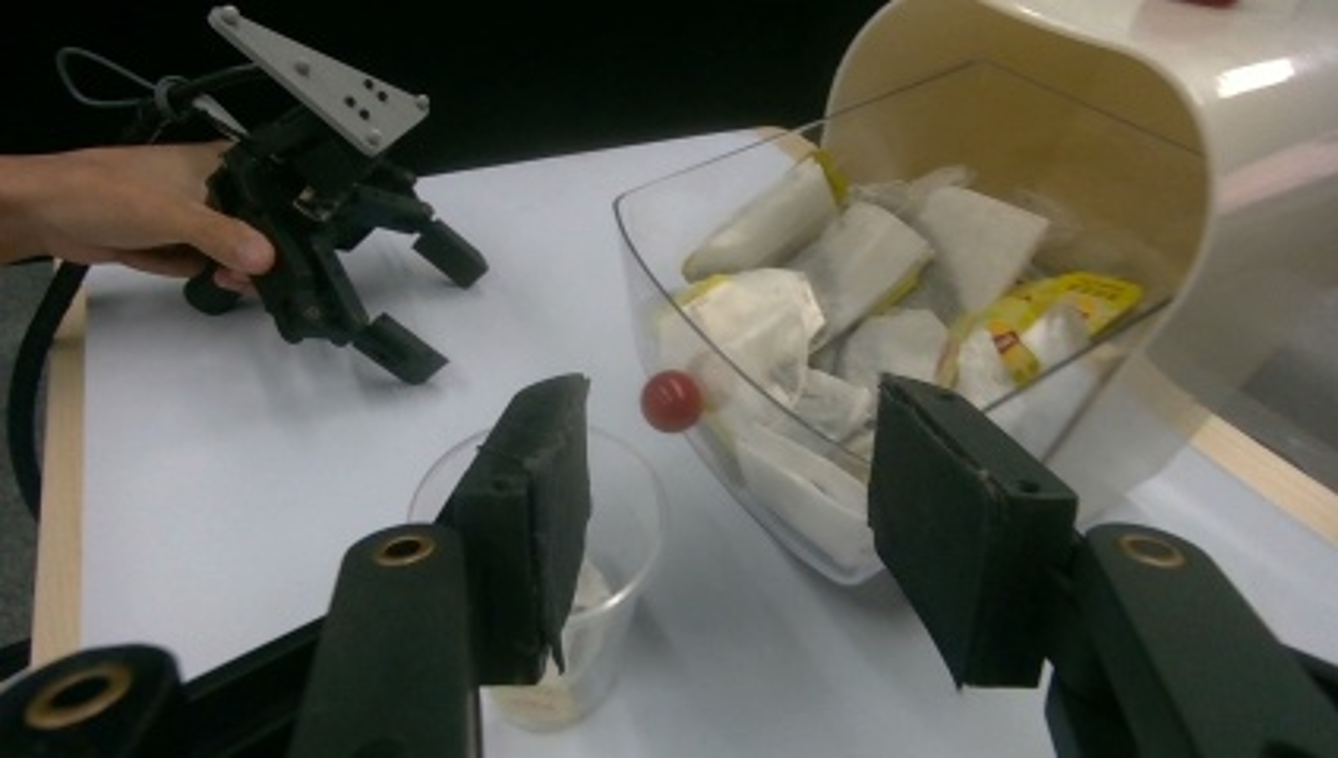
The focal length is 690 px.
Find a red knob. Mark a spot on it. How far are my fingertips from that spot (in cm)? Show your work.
Where the fingertips would meet: pixel (721, 431), depth ≈ 11.2 cm
Red knob: pixel (673, 399), depth ≈ 18.4 cm
Ahead = object depth - fingertip depth = 18.4 - 11.2 = 7.2 cm
Right of the fingertips ≈ -0.7 cm
Down from the fingertips ≈ -0.3 cm
Total distance = sqrt(ahead^2 + right^2 + down^2) = sqrt(7.2^2 + (-0.7)^2 + (-0.3)^2) = 7.2 cm
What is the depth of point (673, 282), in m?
0.24
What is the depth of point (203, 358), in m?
0.34
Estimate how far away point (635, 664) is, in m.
0.25
